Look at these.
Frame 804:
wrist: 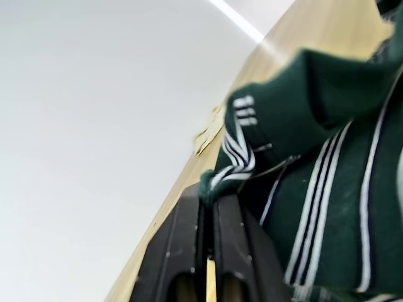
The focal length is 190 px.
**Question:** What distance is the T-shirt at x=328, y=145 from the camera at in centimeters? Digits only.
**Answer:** 7.9

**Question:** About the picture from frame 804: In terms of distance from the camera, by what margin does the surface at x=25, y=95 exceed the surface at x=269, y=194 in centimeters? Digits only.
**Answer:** 45.7

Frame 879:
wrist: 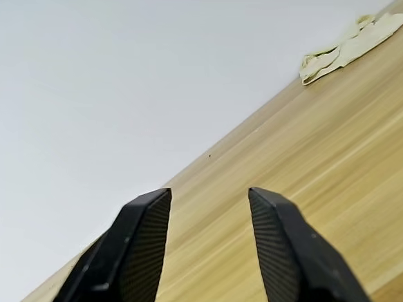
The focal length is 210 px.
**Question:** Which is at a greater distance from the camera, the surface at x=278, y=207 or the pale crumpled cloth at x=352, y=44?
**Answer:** pale crumpled cloth at x=352, y=44

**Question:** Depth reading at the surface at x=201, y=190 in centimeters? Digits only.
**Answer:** 42.7

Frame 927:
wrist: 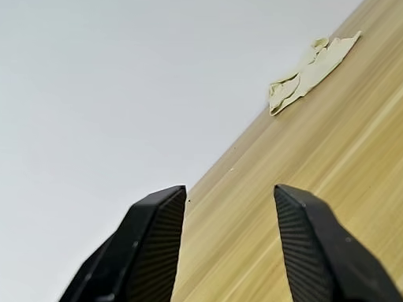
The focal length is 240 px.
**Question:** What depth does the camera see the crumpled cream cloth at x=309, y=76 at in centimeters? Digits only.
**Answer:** 49.4

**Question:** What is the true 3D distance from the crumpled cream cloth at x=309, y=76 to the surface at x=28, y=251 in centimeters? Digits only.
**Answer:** 70.8

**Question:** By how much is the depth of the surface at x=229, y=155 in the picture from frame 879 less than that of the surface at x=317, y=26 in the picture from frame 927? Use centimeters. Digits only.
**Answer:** 8.6

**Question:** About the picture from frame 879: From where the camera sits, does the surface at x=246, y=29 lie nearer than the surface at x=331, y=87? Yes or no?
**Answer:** No

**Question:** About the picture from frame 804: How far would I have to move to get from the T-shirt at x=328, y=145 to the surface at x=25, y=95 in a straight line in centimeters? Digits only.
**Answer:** 75.1

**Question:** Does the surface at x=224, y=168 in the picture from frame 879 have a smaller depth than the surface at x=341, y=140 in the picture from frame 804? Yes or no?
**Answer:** No

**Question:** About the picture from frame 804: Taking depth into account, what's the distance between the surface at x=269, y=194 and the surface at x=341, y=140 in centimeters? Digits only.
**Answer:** 3.5

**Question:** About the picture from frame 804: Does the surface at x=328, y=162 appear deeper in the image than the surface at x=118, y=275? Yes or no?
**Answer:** No

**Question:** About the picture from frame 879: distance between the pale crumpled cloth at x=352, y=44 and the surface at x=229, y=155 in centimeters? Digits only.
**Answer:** 35.7

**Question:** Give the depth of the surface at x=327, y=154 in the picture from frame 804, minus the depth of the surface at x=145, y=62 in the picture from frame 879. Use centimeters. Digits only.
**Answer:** -42.3

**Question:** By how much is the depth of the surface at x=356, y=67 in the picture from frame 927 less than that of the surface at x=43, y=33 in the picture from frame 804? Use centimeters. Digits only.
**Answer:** 20.4

